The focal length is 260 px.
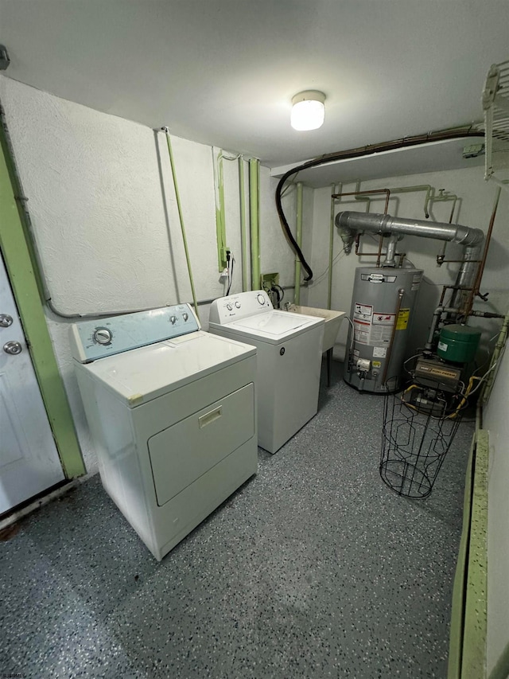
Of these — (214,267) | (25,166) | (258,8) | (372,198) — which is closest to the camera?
(258,8)

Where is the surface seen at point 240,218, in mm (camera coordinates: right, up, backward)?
(-125, 1088, -2334)

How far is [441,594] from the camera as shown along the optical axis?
1.13 m

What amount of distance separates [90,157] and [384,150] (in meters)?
2.00

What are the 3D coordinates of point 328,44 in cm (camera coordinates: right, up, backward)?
(28, 113, -99)

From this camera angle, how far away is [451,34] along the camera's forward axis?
3.08ft

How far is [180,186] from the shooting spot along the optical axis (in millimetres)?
1869

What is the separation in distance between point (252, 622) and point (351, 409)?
1760 mm

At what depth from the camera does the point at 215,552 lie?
4.27 ft

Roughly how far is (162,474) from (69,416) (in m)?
0.85

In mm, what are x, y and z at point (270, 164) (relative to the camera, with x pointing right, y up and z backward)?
(146, 1648, -2443)

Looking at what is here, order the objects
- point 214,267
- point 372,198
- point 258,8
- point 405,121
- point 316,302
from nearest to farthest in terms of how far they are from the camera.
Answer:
point 258,8, point 405,121, point 214,267, point 372,198, point 316,302

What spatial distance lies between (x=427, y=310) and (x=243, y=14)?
9.35 ft

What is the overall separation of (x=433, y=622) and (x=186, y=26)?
244 cm

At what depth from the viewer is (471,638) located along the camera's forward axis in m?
0.78

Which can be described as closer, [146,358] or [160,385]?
[160,385]

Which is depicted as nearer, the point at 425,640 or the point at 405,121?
the point at 425,640

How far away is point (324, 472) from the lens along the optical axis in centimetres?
176

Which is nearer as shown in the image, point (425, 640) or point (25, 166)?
point (425, 640)

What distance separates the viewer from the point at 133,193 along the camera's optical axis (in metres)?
1.64

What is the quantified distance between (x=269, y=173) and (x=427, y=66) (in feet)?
5.30

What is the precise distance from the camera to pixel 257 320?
2.15 metres

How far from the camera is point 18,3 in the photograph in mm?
801
